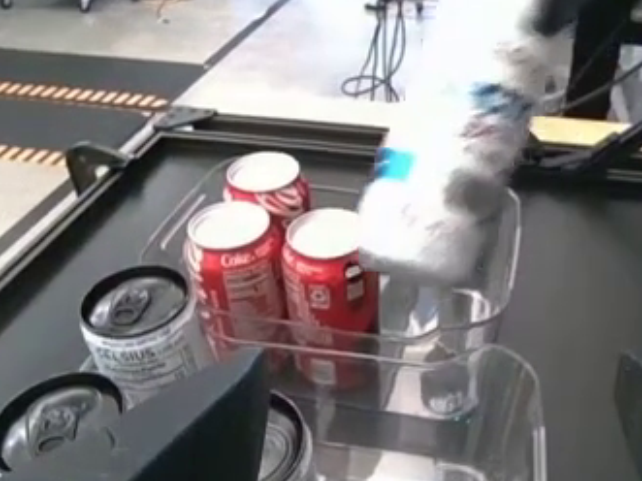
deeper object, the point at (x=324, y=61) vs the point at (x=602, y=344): point at (x=324, y=61)
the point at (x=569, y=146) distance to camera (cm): 72.3
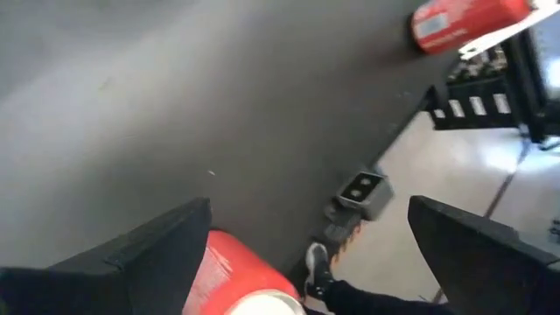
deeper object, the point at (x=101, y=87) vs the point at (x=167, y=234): point at (x=101, y=87)
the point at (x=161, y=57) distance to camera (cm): 23.7
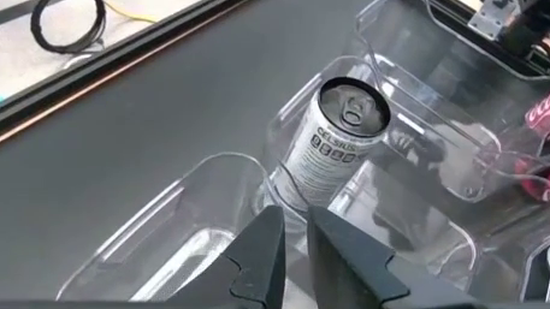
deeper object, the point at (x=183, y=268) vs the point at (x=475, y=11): point at (x=475, y=11)
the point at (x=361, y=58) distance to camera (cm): 57.3
